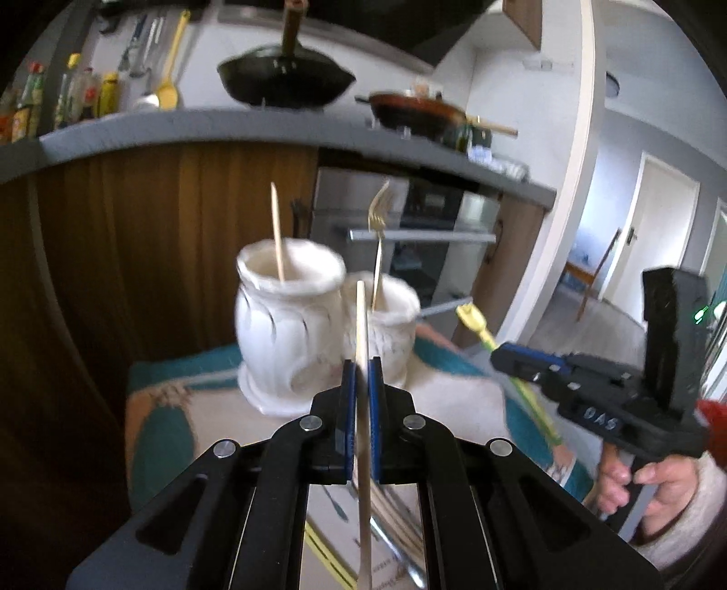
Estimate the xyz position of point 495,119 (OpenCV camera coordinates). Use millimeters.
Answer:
(641, -881, 1047)

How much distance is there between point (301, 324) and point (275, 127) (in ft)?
0.950

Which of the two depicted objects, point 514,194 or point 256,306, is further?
point 514,194

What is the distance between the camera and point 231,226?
38.4 cm

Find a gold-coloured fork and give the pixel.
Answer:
(378, 245)

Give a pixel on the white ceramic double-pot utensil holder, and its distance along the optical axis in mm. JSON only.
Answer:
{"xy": [291, 327], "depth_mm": 194}

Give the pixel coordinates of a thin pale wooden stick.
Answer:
(362,400)

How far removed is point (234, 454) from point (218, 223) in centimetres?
38.8

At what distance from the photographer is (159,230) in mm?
316

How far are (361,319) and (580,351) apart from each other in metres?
2.024

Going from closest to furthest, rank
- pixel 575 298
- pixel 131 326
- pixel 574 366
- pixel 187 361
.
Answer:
pixel 574 366 < pixel 187 361 < pixel 131 326 < pixel 575 298

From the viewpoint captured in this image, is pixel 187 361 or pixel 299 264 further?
pixel 187 361

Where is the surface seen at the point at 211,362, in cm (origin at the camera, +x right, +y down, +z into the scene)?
(-17.6, 7.3, 28.4)

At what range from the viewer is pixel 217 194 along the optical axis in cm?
34.5

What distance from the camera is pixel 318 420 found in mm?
80

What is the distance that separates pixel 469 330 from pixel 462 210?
1.778ft

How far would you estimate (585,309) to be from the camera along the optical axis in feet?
7.302

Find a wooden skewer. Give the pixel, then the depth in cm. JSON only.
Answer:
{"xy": [277, 232], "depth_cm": 23.1}

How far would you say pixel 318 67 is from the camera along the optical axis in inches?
17.09

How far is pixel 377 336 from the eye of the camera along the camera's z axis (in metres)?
0.242

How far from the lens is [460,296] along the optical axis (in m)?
0.874
